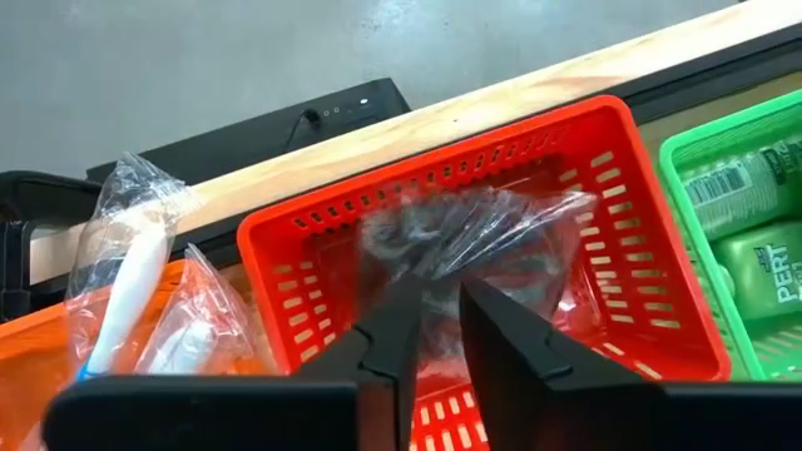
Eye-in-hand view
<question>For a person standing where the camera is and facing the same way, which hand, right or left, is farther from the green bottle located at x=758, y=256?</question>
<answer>Left.</answer>
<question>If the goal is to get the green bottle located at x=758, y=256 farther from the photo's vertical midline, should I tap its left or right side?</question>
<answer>Left.</answer>
